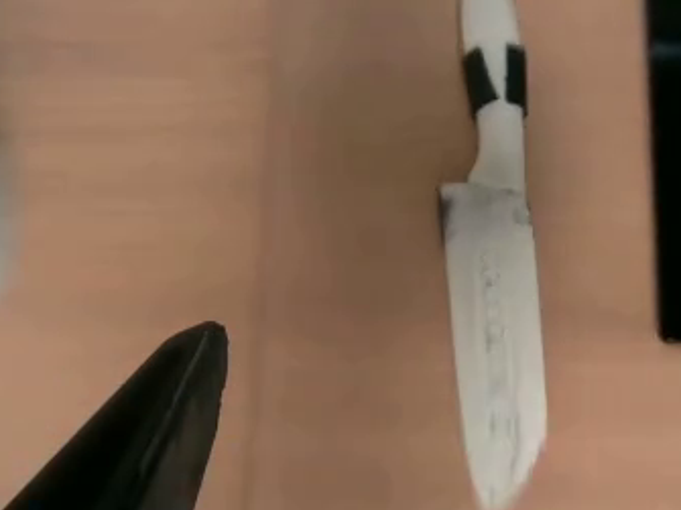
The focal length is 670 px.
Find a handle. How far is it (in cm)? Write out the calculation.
Location: (490, 33)
Edge pixels: (468, 93), (525, 93)
Size in the image = 525 - 468 = 57 px
Actual size ≈ 2.7 cm
Distance from the camera = focal length * actual size / size in the image = 670 * 2.7 / 57 = 31.7 cm
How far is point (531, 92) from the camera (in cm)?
33.1
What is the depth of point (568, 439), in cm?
31.5
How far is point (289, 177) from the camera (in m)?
0.33
